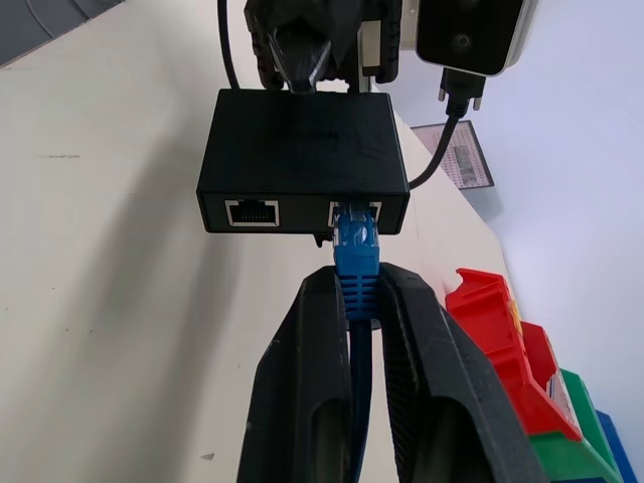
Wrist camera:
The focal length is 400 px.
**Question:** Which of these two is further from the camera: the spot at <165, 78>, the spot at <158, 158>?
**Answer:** The spot at <165, 78>.

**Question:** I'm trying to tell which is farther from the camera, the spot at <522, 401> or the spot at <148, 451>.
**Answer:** The spot at <522, 401>.

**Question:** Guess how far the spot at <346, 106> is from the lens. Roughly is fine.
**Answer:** 141 mm.

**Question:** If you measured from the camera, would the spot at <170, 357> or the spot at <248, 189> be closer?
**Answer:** The spot at <248, 189>.

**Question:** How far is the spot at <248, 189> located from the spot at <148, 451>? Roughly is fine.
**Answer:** 124 mm.

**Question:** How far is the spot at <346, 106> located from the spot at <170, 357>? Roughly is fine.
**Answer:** 141 mm.

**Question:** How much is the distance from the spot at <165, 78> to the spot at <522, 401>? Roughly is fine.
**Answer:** 411 mm.

